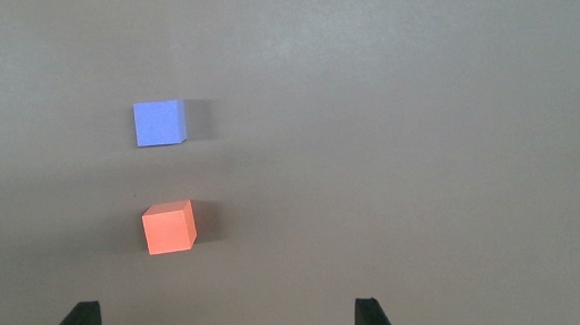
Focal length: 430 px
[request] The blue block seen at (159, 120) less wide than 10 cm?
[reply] yes
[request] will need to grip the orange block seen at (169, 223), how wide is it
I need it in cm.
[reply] 7.0 cm
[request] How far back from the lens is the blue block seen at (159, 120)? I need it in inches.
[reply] 23.5 in
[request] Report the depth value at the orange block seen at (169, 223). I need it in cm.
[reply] 62.0 cm
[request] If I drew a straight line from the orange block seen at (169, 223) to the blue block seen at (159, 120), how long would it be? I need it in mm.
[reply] 149 mm
